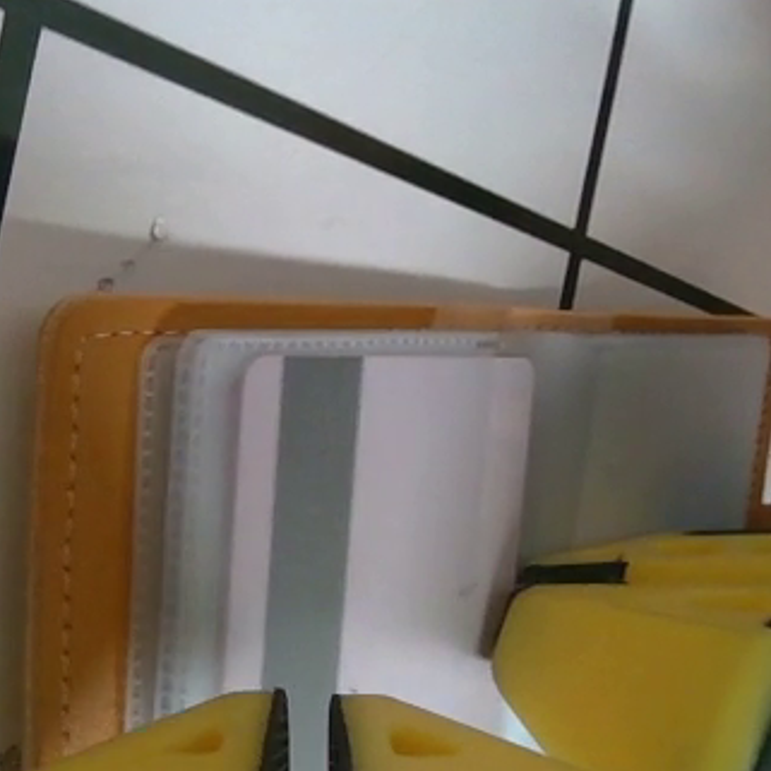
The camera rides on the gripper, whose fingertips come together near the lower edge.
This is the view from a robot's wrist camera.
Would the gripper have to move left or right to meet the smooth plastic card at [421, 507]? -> right
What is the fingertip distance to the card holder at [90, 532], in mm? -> 31 mm
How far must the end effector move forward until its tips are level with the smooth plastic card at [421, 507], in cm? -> 3.5 cm
